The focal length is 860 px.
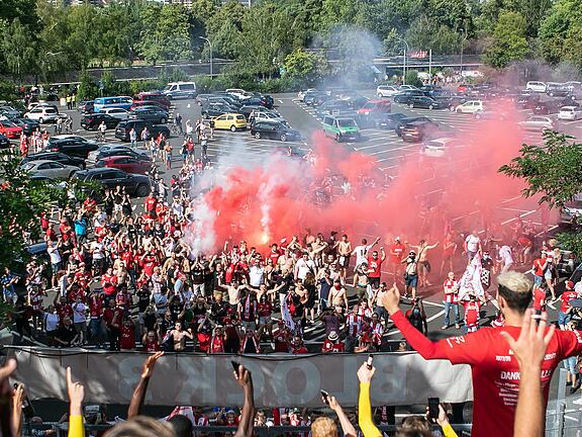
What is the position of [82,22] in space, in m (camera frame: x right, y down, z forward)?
(-18.96, -17.77, 77.86)

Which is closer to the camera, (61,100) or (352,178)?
(352,178)

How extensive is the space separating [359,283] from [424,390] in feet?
27.1

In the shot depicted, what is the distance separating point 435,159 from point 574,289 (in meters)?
18.3

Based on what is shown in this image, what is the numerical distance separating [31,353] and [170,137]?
120 ft

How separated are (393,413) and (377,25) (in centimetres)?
5939

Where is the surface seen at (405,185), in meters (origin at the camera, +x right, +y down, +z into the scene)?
(3.56, -1.02, 26.96)

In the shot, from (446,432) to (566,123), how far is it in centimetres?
4966

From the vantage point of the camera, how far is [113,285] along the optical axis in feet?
58.1

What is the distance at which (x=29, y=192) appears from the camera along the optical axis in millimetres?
9379

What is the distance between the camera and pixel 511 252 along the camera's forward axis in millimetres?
21935

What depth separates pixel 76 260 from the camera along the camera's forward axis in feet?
67.6

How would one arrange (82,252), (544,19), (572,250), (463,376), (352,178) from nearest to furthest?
(463,376) → (572,250) → (82,252) → (352,178) → (544,19)

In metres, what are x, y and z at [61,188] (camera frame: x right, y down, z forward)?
(-2.68, -0.35, 10.00)

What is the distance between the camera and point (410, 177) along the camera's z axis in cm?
2789

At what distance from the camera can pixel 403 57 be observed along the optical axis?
239 ft

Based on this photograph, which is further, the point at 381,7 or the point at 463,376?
the point at 381,7

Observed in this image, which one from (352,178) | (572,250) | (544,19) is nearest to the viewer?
(572,250)

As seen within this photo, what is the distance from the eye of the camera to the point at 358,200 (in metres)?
25.6

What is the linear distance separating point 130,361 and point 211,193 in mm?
12798

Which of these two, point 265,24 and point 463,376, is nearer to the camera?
point 463,376

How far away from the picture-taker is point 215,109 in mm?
53366

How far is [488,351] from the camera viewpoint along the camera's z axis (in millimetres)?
4087
